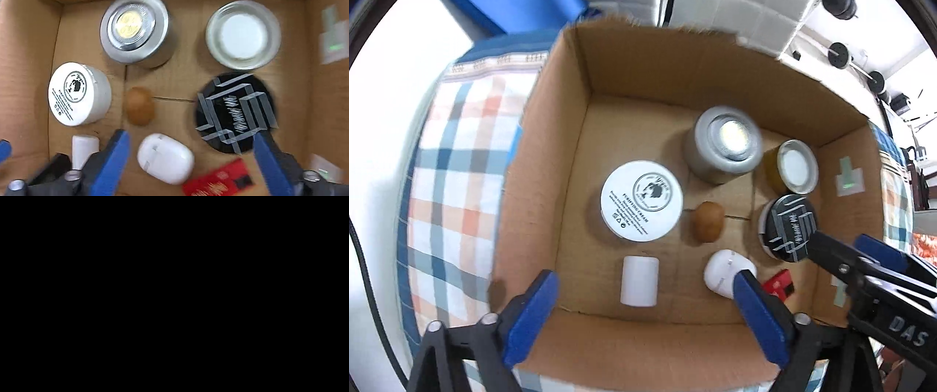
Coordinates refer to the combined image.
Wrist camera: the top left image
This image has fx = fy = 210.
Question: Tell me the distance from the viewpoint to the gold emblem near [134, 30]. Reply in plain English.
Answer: Somewhere near 6.6 inches.

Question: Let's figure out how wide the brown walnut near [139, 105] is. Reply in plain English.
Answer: Around 1.3 inches across.

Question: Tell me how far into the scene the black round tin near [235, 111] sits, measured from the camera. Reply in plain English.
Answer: Maybe 6.7 inches.

